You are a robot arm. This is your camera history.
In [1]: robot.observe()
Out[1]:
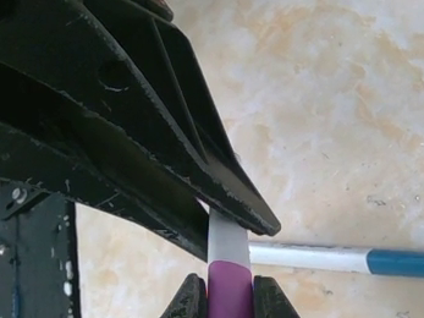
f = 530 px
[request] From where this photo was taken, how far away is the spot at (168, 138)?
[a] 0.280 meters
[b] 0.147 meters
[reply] b
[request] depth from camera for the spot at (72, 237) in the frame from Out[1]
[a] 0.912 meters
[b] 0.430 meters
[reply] b
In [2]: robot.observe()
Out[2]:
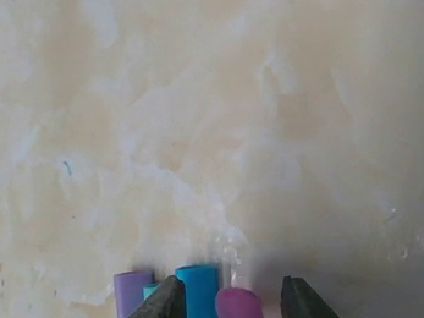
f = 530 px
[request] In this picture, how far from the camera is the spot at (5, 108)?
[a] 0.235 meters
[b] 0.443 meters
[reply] a
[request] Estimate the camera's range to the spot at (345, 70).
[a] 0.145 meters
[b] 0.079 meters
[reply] a
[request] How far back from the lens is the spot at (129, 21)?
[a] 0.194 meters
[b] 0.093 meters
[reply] a
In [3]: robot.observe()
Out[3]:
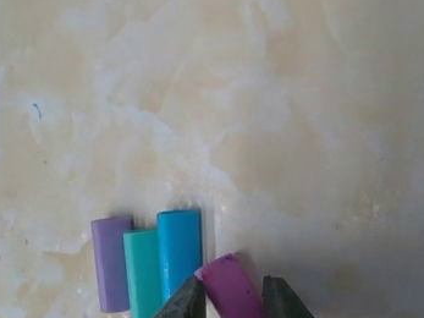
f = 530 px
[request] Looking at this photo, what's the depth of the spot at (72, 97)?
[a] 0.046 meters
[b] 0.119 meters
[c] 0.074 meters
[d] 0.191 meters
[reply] d
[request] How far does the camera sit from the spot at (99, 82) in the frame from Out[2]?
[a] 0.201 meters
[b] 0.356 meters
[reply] a
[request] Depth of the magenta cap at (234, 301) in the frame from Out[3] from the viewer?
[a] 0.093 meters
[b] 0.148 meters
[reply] b
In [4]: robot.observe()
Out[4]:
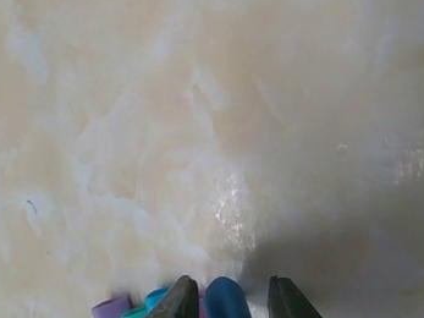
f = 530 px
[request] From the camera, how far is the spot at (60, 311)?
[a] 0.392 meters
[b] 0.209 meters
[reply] b
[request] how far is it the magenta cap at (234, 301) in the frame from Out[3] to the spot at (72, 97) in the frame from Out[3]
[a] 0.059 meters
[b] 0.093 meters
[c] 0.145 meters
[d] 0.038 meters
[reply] b
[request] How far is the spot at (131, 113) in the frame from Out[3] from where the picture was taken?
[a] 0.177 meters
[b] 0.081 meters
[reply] a
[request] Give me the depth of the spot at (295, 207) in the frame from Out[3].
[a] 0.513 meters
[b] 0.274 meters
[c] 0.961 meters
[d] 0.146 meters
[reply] d
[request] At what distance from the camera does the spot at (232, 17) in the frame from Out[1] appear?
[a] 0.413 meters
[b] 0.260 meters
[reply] a
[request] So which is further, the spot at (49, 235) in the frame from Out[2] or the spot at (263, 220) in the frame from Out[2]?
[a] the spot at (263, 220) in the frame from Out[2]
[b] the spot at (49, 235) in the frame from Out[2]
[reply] b
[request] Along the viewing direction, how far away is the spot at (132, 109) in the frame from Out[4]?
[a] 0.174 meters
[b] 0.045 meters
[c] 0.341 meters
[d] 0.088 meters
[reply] a
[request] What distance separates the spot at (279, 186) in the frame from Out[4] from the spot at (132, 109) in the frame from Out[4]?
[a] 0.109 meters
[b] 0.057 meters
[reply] b
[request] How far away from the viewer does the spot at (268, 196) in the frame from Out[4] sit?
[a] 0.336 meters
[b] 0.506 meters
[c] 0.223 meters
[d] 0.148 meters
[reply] d
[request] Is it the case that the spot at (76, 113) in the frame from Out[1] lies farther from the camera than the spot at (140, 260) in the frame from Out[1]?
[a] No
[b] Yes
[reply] a
